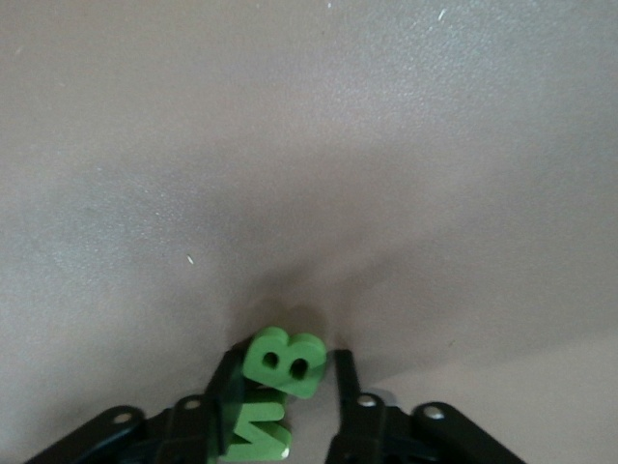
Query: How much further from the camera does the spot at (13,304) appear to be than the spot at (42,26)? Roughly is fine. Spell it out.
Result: twenty-seven millimetres
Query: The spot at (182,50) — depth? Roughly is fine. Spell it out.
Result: one hundred twenty-nine millimetres
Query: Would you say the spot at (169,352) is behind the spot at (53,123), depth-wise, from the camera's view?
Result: yes
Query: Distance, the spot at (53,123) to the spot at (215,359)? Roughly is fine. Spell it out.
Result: one hundred eleven millimetres
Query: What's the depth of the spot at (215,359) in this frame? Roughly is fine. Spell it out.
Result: one hundred fifty-eight millimetres
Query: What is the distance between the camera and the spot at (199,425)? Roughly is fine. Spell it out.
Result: one hundred four millimetres
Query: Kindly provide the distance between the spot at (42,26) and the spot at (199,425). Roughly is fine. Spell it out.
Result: one hundred forty-two millimetres
